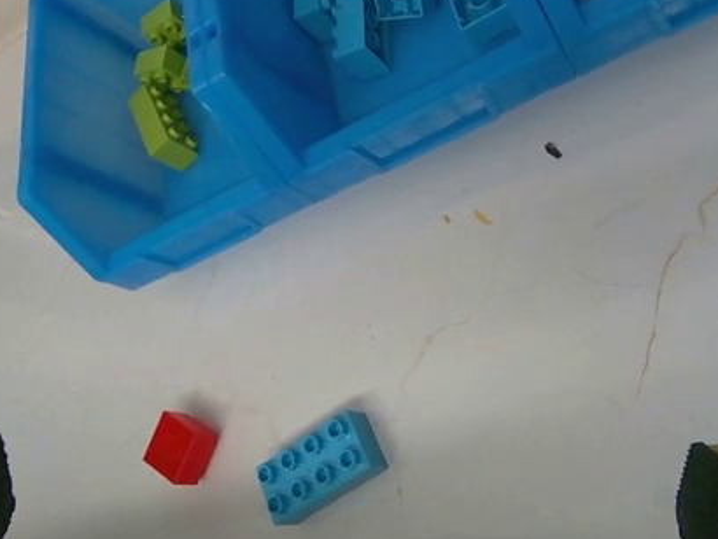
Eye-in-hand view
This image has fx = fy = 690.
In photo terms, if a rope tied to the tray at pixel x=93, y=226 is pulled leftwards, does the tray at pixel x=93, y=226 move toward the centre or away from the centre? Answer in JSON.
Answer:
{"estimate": "away from the centre"}
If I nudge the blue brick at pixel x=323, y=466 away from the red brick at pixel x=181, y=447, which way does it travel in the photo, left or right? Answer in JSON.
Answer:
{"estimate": "right"}
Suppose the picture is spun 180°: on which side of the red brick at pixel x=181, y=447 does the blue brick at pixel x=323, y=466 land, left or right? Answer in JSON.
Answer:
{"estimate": "left"}
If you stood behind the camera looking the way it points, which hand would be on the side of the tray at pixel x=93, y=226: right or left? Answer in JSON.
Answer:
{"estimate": "left"}
